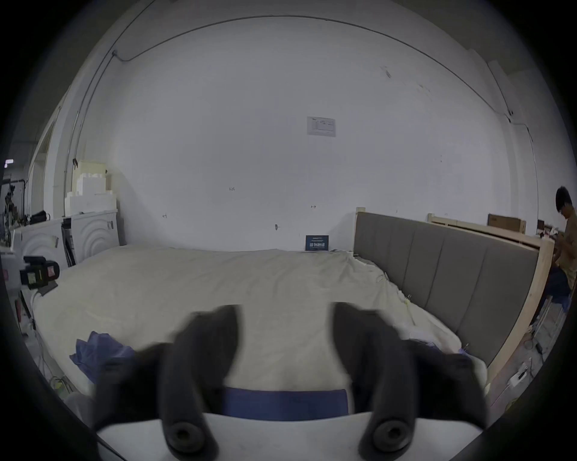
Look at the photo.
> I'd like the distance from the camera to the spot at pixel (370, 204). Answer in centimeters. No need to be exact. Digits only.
125
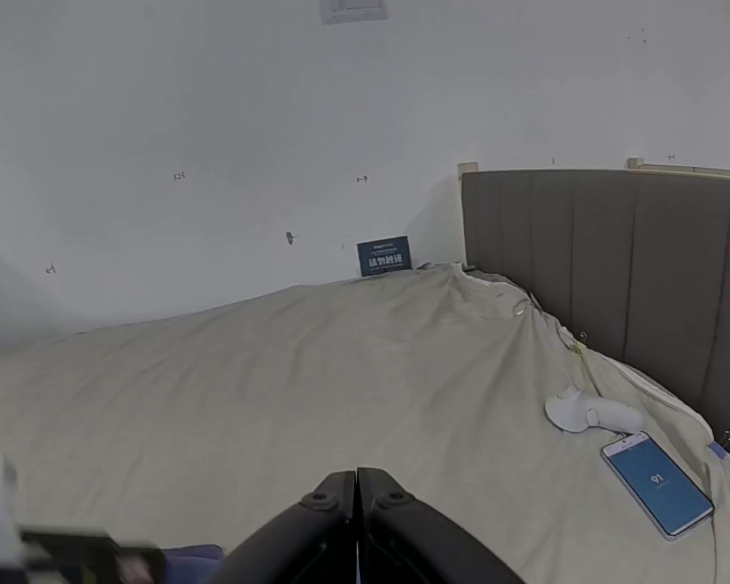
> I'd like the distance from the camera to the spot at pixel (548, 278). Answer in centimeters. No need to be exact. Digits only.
72
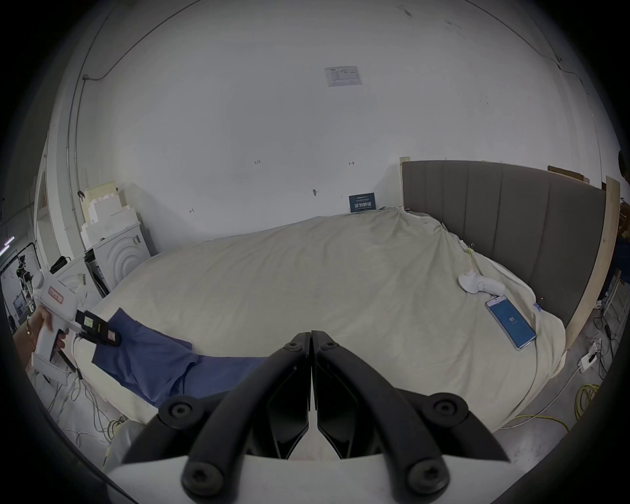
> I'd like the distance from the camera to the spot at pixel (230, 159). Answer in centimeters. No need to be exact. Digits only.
111
